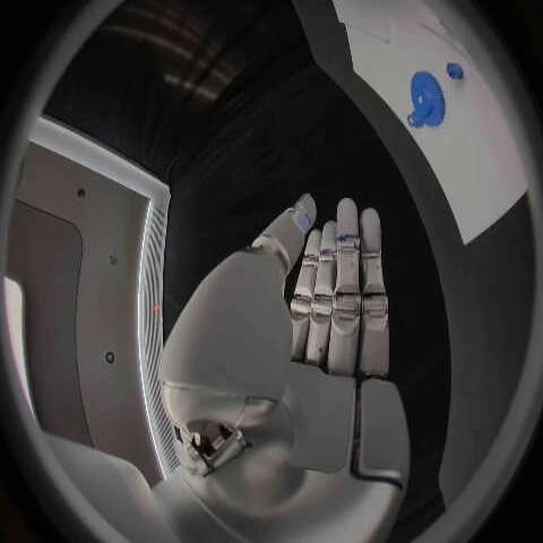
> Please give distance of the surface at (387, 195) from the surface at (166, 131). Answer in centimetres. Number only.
175.8
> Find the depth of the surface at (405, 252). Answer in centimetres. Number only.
46.3
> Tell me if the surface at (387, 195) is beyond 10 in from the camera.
Yes
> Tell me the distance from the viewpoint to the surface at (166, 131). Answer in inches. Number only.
39.6
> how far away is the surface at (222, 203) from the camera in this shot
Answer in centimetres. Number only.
98.8
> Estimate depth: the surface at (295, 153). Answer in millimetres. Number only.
736
